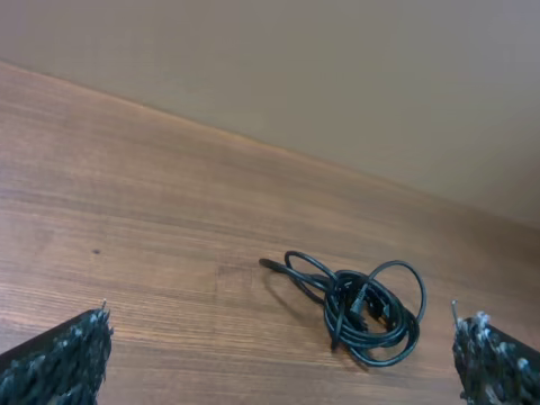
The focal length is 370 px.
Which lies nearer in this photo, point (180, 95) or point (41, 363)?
point (41, 363)

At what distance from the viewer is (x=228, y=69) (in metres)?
0.55

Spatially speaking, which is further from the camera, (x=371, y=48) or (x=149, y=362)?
(x=371, y=48)

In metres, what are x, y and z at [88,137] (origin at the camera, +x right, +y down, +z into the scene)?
(-0.230, -0.082, 0.472)

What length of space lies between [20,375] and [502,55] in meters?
0.69

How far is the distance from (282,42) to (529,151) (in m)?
0.53

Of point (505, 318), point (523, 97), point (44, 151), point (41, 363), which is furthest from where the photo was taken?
point (523, 97)

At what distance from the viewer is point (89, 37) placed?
1.676ft

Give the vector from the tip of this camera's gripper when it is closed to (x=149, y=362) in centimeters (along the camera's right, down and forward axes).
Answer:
(-10.2, 9.6, 20.5)

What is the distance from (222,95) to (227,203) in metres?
0.19

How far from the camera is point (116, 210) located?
15.88 inches

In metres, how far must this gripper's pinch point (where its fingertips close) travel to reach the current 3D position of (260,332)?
0.28

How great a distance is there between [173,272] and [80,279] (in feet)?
0.27

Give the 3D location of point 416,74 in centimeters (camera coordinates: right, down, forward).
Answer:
(23.5, -20.5, 57.1)

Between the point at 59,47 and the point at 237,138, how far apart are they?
279mm

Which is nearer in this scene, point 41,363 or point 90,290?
point 41,363

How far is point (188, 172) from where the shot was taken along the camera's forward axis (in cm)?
49.8

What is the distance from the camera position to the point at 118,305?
1.071ft

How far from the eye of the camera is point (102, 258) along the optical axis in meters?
0.35

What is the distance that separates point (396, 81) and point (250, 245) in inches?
14.24

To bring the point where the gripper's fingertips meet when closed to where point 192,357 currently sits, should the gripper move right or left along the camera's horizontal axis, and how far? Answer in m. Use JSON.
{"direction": "left", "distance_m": 0.070}

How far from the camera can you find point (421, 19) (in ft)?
1.70

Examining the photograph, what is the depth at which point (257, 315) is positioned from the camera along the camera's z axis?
0.37 meters

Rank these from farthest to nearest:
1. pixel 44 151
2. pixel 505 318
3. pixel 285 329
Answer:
pixel 505 318
pixel 44 151
pixel 285 329

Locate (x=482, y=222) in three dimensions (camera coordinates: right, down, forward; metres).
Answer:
(0.451, 0.042, 0.749)

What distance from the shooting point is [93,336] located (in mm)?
90

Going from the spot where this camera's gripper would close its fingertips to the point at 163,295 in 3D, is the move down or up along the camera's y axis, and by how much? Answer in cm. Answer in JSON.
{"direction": "down", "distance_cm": 5.4}
